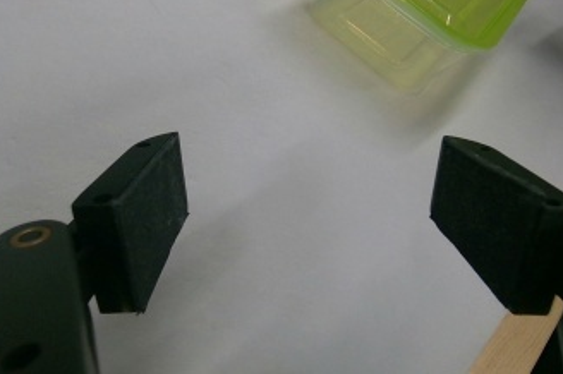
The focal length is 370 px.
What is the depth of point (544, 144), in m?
0.249
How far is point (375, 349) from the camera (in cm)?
13.5
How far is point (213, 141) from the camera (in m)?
0.157
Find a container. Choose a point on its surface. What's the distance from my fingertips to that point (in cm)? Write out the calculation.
Where the fingertips would meet: pixel (318, 189), depth: about 11.2 cm
Container: pixel (417, 14), depth: about 17.1 cm
Ahead = object depth - fingertip depth = 17.1 - 11.2 = 5.9 cm
Right of the fingertips: about 5.2 cm
Down from the fingertips: about -7.8 cm
Distance = sqrt(ahead^2 + right^2 + down^2) = sqrt(5.9^2 + 5.2^2 + (-7.8)^2) = 11.1 cm
